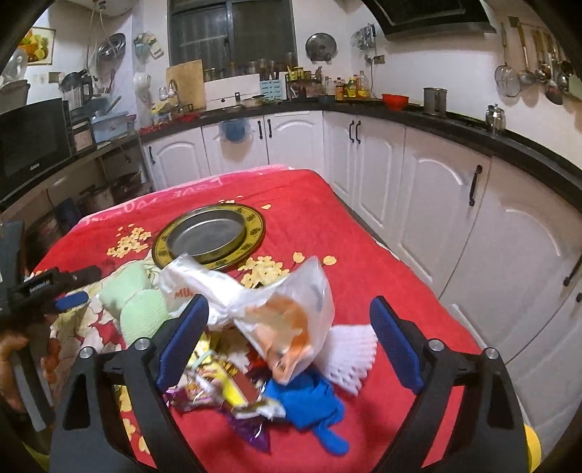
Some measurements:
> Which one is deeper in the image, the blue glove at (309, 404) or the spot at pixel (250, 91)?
The spot at pixel (250, 91)
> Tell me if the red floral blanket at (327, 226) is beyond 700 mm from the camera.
No
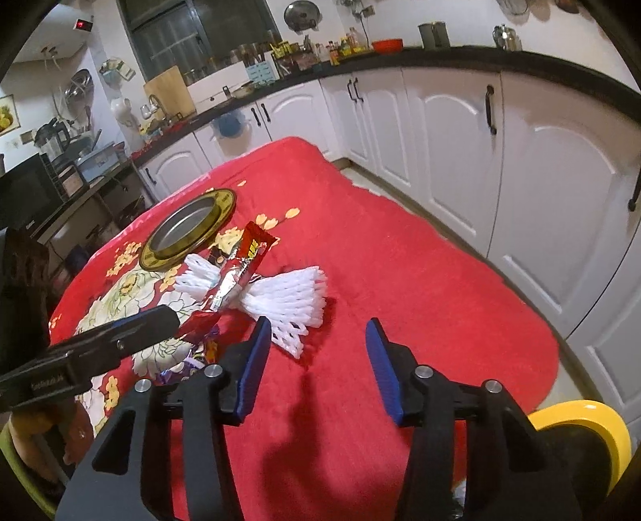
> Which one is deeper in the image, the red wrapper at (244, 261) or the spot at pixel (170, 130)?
The spot at pixel (170, 130)
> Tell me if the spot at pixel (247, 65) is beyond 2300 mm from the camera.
No
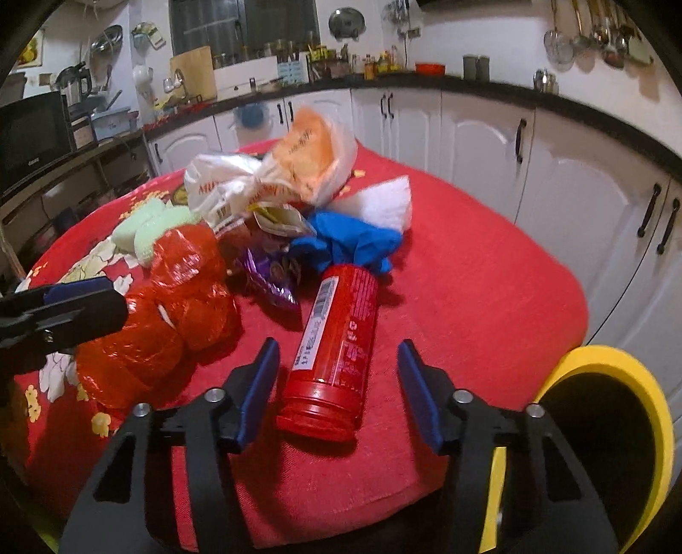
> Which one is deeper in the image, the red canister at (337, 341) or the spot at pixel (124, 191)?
The spot at pixel (124, 191)
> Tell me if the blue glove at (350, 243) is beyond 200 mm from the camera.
No
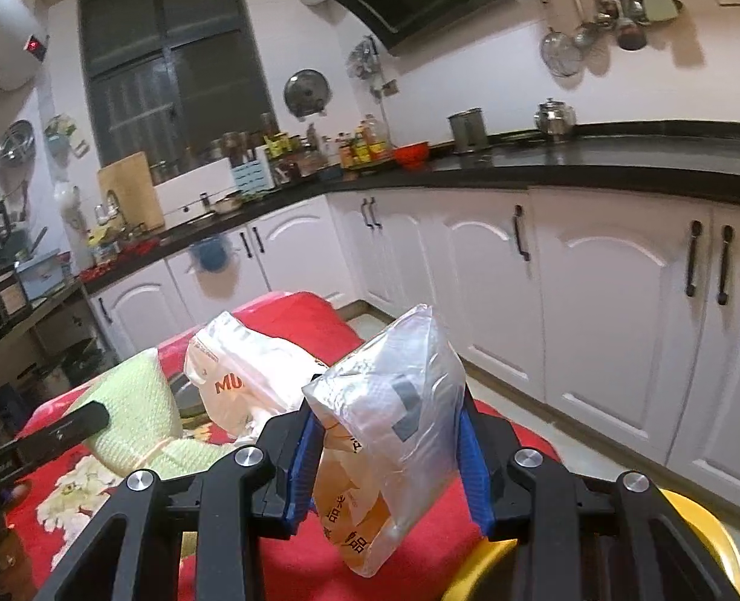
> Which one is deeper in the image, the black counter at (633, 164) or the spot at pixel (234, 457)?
The black counter at (633, 164)
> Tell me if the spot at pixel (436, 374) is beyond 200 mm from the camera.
No
